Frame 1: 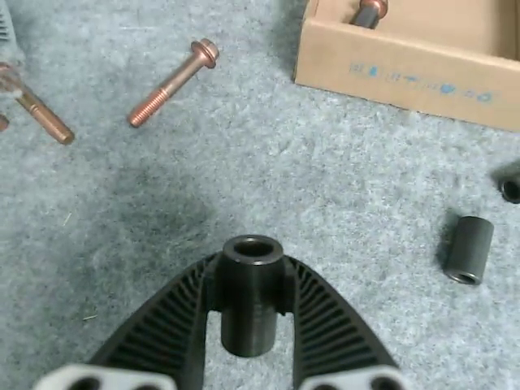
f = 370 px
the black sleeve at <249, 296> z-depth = 0.110 metres
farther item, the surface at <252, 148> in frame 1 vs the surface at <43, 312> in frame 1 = The surface at <252, 148> in frame 1
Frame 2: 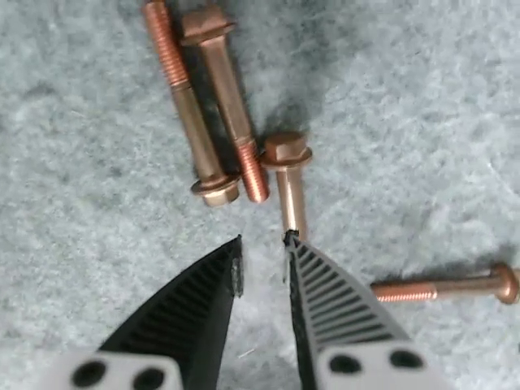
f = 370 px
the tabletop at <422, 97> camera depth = 0.150 metres
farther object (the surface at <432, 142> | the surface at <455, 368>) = The surface at <455, 368>
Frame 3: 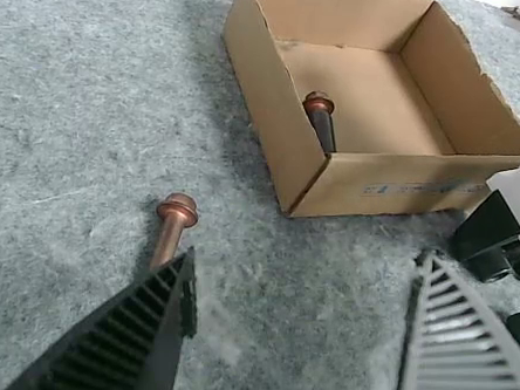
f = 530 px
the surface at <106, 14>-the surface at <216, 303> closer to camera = The surface at <216, 303>
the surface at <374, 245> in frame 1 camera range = 0.206 metres
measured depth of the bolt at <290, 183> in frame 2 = 0.147 metres
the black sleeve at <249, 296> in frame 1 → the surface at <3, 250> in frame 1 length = 0.163 metres
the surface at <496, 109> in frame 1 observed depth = 0.221 metres
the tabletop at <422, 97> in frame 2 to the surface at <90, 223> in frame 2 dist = 0.145 metres
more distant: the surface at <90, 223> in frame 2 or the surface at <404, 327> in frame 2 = The surface at <404, 327> in frame 2
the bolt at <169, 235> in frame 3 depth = 0.243 metres
